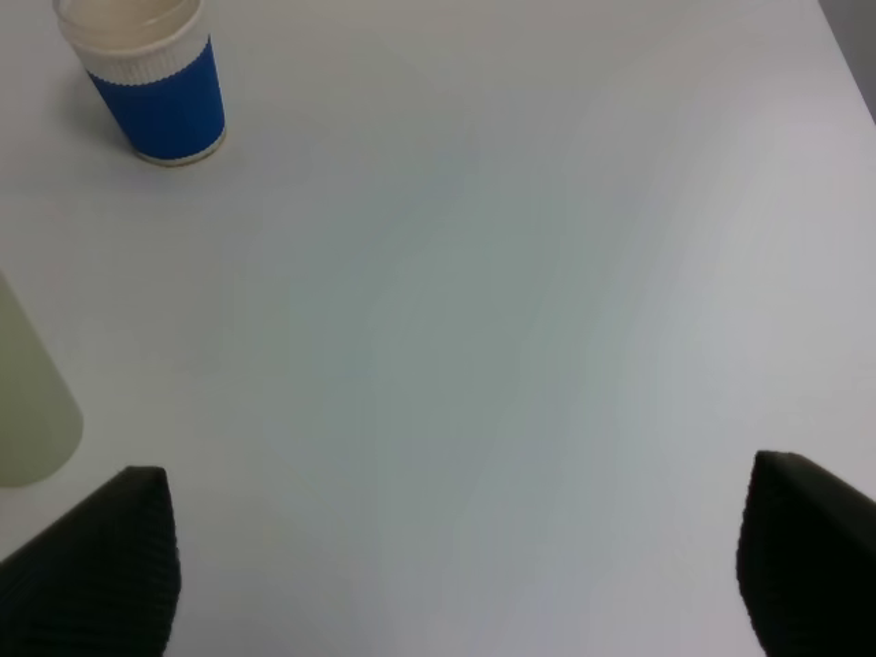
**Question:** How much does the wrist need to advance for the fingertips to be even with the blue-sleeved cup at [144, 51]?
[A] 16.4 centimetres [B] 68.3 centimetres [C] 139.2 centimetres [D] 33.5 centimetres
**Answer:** D

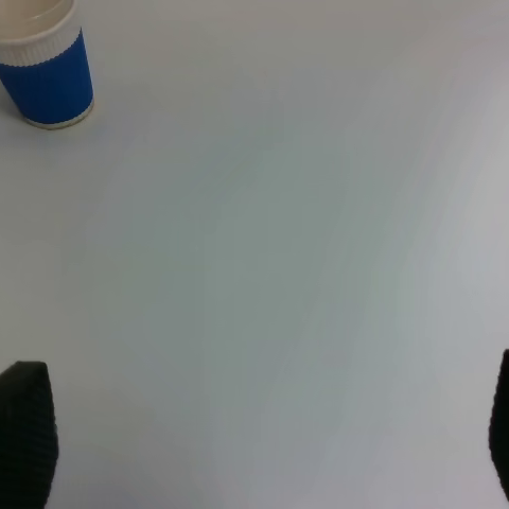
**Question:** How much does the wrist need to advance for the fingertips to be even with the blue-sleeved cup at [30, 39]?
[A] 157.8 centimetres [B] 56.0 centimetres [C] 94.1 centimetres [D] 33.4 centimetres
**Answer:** D

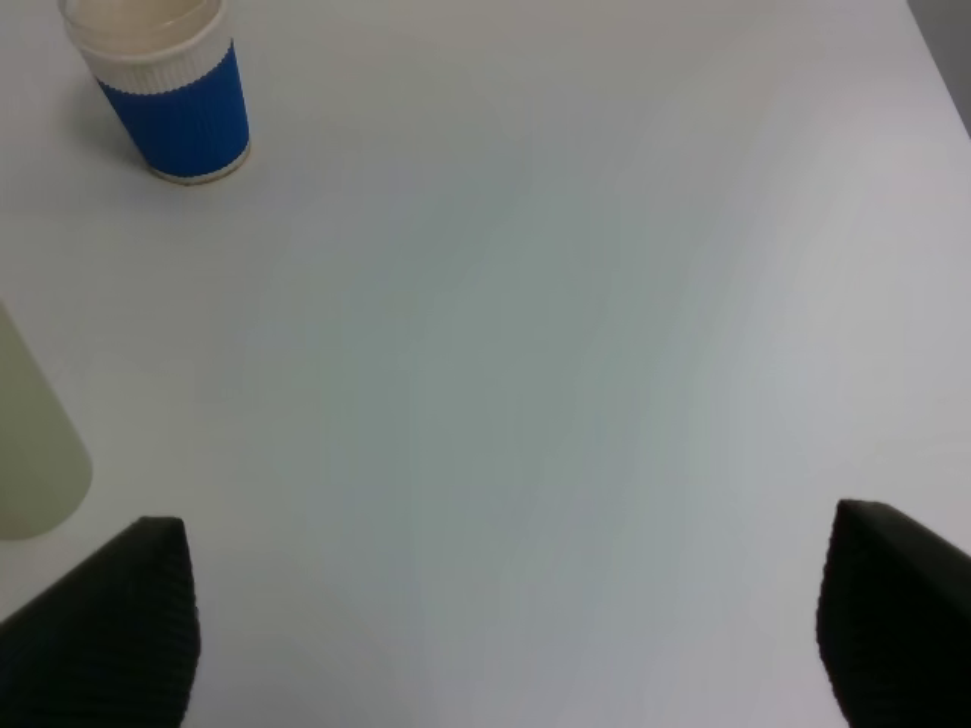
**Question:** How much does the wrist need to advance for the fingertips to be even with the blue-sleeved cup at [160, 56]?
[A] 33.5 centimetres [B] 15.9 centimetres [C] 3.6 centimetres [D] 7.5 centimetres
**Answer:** A

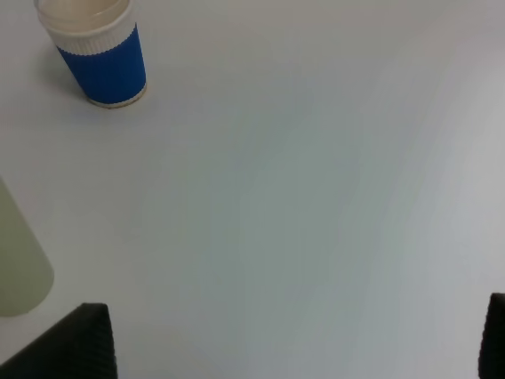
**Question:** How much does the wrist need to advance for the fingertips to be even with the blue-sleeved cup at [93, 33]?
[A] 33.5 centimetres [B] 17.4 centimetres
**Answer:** A

